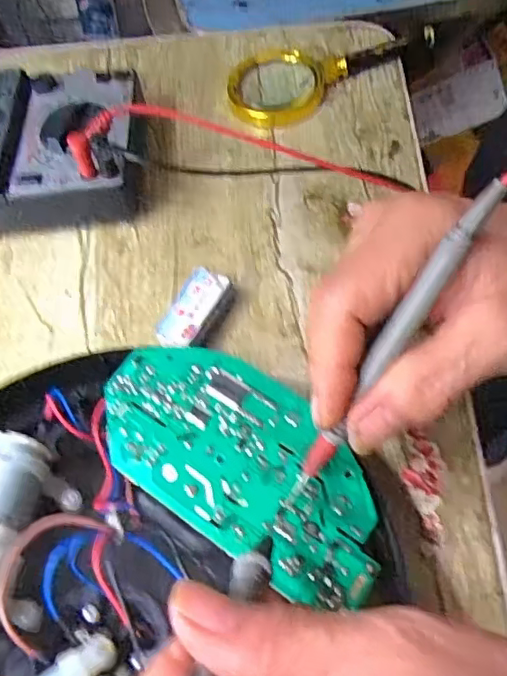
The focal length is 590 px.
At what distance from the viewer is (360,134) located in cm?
41.0

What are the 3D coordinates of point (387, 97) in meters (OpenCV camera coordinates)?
(0.095, -0.171, 0.426)

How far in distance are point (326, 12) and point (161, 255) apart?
0.280 metres

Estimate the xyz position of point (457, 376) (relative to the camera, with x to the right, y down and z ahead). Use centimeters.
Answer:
(7.2, 1.4, 21.0)

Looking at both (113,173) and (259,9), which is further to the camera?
(259,9)

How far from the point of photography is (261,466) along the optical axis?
25.9 cm

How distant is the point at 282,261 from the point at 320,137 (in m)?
0.105

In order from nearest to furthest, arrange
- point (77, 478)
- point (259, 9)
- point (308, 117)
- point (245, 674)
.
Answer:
1. point (245, 674)
2. point (77, 478)
3. point (308, 117)
4. point (259, 9)

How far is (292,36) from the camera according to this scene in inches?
18.22

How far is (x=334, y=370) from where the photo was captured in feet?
0.714

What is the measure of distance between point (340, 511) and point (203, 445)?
6.7 cm

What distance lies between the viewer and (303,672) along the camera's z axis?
0.479ft

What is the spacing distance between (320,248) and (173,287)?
0.093 meters

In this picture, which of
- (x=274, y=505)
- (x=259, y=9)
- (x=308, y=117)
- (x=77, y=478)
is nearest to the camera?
(x=274, y=505)

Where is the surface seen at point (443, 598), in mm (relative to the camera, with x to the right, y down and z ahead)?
(85, 116, 264)

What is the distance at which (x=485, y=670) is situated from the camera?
135mm

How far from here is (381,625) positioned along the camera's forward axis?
14.7 cm

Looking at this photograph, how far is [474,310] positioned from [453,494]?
11.5 centimetres

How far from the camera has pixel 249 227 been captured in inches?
14.70

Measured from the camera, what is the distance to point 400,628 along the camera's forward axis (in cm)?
14.4

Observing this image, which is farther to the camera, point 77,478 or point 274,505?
point 77,478

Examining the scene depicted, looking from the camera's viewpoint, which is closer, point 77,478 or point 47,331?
point 77,478

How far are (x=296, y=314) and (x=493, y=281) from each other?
14.4 centimetres
